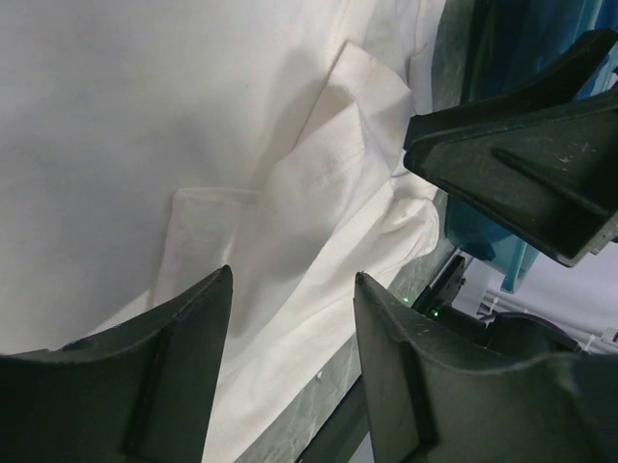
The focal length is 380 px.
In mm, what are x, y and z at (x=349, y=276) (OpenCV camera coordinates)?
(28, 28, 254)

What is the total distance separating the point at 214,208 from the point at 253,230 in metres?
0.024

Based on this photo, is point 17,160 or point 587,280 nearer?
point 17,160

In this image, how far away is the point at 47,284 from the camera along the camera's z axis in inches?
4.78

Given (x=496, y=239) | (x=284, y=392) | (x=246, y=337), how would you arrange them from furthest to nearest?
1. (x=496, y=239)
2. (x=284, y=392)
3. (x=246, y=337)

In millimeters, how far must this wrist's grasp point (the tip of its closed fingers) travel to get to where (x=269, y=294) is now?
30

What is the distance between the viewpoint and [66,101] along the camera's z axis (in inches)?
4.27

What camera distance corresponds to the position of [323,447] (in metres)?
0.355

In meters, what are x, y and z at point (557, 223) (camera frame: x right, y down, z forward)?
(0.105, -0.004, 0.157)

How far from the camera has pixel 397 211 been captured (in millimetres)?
275

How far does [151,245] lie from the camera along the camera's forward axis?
0.478ft

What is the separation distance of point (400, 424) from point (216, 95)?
0.128 metres

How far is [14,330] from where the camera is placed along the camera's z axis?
119mm

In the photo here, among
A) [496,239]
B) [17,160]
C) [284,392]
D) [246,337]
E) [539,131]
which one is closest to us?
[17,160]

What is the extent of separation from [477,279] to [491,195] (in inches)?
21.20

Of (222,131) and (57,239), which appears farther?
(222,131)

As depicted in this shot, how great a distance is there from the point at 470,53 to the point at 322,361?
27.2 centimetres

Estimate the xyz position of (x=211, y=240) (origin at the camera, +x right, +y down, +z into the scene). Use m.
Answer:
(-0.043, 0.003, 0.168)

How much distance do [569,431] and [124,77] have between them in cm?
13.5

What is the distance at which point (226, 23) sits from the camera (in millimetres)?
138

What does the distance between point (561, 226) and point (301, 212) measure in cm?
10.9

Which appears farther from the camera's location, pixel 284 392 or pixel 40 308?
pixel 284 392

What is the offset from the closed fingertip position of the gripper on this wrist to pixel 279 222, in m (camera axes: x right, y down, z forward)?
(-0.006, -0.023, 0.016)

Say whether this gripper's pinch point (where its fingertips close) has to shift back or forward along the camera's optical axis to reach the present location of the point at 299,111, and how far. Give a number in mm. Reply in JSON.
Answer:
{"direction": "forward", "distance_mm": 34}

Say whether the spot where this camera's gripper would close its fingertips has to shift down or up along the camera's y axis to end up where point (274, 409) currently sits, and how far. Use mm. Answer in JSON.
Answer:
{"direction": "down", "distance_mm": 90}

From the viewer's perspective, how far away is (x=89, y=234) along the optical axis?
0.126m

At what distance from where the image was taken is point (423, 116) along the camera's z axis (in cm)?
21.2
